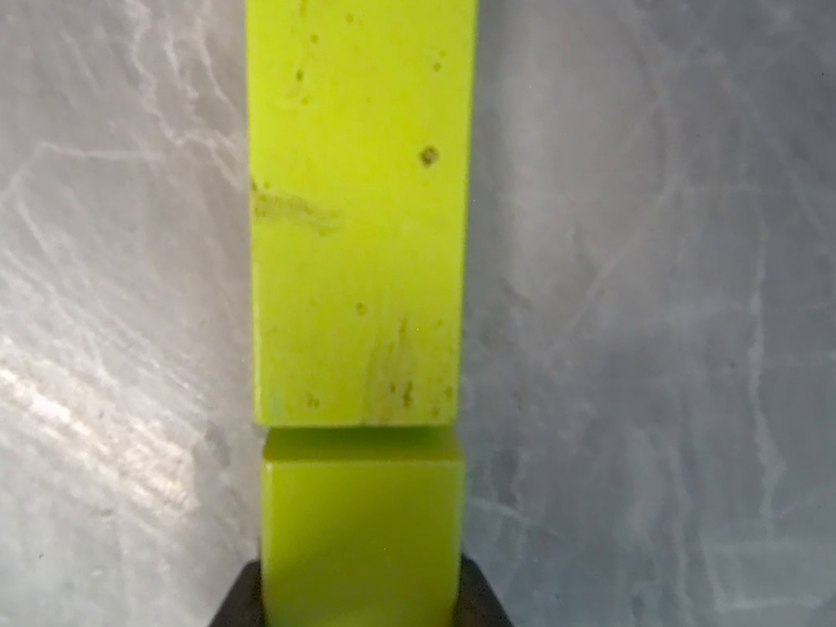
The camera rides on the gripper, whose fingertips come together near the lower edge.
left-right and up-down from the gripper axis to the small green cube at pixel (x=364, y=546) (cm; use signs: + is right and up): [0.0, 1.9]
